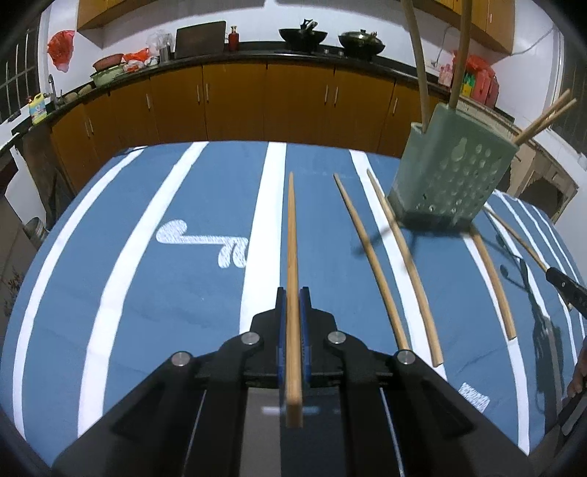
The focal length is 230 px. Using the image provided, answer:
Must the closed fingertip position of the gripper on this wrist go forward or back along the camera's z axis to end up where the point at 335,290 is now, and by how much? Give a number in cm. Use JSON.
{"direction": "forward", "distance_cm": 4.6}

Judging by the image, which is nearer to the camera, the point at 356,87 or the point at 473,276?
the point at 473,276

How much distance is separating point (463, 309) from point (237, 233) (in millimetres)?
236

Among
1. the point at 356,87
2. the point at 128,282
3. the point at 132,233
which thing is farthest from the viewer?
the point at 356,87

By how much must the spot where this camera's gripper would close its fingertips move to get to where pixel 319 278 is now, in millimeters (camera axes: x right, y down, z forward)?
(22, -3, 53)

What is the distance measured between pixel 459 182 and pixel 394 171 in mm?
143

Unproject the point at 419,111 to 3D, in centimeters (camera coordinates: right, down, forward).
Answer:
(81.6, -82.6, 111.3)

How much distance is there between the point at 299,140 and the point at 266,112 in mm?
280

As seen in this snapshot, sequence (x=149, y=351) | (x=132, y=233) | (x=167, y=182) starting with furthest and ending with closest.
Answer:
(x=167, y=182) → (x=132, y=233) → (x=149, y=351)

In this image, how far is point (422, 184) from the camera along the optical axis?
19.3cm

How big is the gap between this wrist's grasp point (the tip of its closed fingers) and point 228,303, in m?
0.059

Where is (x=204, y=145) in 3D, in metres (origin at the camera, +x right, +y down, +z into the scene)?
(-0.146, -0.153, 0.327)

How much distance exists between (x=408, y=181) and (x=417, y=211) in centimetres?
3.5

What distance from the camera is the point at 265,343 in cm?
7.2

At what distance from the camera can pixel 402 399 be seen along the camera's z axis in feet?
0.155

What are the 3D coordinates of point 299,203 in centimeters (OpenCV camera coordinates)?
(0.7, -3.9, 24.5)

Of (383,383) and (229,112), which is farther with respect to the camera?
(229,112)

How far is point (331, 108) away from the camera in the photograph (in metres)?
1.171

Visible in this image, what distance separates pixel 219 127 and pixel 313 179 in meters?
1.259

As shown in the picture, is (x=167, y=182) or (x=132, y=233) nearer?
(x=132, y=233)

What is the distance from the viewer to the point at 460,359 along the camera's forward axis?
133 millimetres

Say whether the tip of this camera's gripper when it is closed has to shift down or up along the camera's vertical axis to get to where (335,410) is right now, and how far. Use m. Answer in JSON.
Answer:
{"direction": "down", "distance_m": 0.073}

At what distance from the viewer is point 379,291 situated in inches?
6.99

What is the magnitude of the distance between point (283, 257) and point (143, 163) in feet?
0.924

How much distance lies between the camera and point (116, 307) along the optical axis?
139mm

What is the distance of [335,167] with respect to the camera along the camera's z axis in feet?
1.005

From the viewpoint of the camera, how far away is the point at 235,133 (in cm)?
129.1
